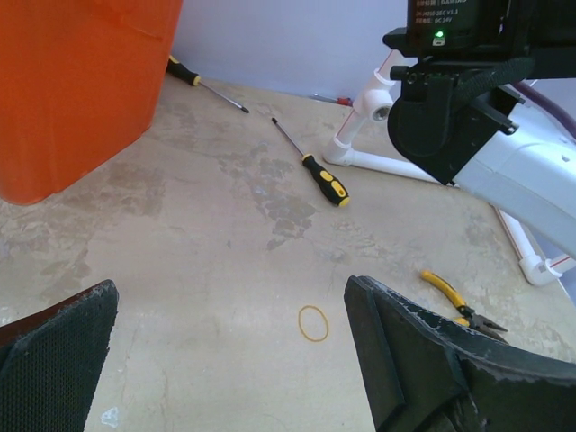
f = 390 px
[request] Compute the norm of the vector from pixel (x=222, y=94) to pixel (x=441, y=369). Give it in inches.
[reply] Approximately 25.3in.
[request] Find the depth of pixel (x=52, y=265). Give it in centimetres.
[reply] It's 39.3cm away.
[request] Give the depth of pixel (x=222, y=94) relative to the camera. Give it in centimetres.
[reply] Around 66.2cm.
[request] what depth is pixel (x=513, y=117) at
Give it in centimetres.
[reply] That's 25.9cm.
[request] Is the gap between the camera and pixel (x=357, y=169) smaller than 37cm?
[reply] Nope
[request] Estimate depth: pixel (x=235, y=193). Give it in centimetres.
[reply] About 55.0cm from the camera.
